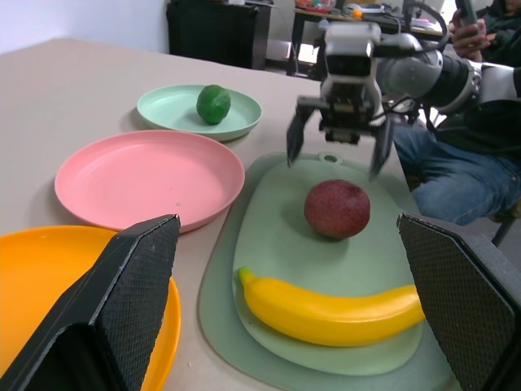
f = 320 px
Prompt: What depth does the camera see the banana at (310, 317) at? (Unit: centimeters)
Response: About 22.3 centimeters.

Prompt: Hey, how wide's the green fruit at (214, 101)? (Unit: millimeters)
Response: About 51 millimeters.

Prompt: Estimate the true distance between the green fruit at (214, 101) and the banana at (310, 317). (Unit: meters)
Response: About 0.367 meters.

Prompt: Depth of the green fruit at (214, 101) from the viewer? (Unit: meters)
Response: About 0.487 meters.

